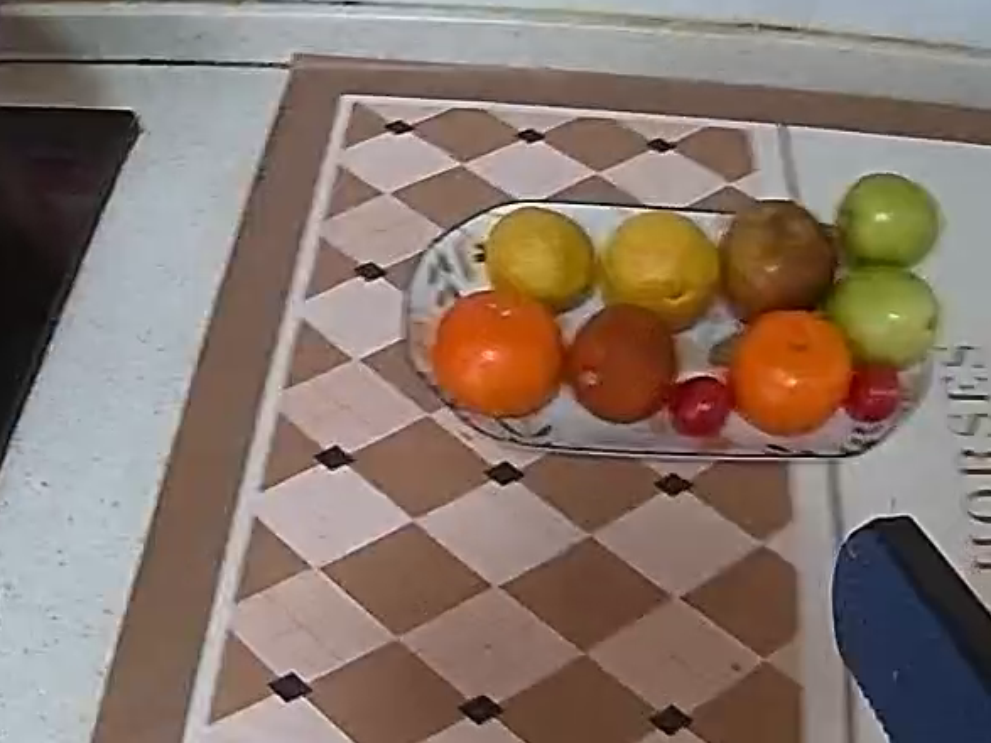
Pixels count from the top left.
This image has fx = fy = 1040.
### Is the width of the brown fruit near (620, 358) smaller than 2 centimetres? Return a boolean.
False

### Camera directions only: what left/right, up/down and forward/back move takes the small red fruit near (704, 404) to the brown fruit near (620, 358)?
4.4 centimetres left, 2.4 centimetres up, 0.8 centimetres back.

